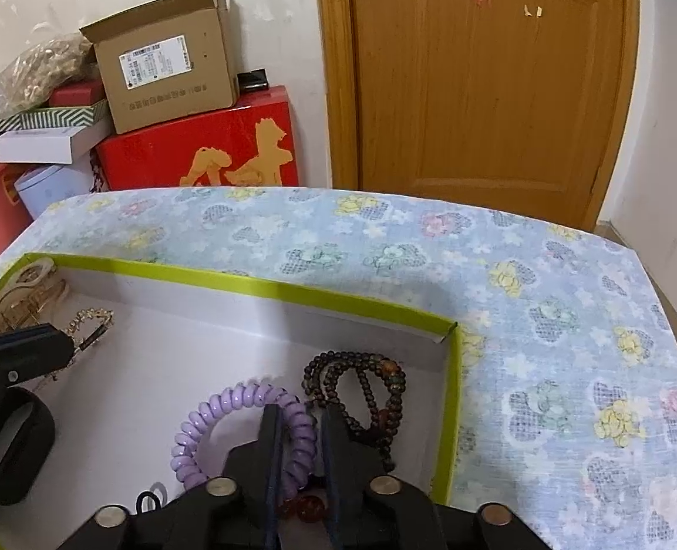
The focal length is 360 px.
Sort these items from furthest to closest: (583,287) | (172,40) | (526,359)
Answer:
(172,40)
(583,287)
(526,359)

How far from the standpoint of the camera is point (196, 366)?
0.153 meters

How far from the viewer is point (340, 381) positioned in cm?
14.5

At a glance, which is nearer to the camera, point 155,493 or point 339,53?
point 155,493

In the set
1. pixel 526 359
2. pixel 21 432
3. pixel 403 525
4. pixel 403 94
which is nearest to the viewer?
pixel 403 525

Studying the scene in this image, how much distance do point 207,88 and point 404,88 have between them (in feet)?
1.381

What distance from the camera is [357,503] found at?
6.6 cm

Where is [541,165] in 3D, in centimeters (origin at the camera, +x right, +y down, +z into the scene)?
(58.0, -32.8, 88.4)

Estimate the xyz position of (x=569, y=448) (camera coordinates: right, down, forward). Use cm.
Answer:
(10.2, 6.8, 11.8)

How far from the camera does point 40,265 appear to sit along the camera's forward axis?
17.2 cm

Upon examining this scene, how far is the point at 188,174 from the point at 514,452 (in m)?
0.714

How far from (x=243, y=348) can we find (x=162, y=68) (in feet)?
2.032

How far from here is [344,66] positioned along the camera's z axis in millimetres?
702

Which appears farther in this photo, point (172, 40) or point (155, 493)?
point (172, 40)

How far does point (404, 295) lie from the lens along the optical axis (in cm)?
18.8

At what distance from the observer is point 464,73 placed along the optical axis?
28.00 inches

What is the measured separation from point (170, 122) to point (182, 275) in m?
0.576

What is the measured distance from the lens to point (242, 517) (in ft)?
0.200

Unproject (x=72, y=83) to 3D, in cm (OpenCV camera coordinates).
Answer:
(-48.6, -39.8, 48.3)

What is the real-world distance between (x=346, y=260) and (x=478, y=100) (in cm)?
76.9

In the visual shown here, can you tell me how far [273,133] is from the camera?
652 mm

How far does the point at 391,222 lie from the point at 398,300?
7.3 centimetres

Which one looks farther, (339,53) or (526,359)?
(339,53)
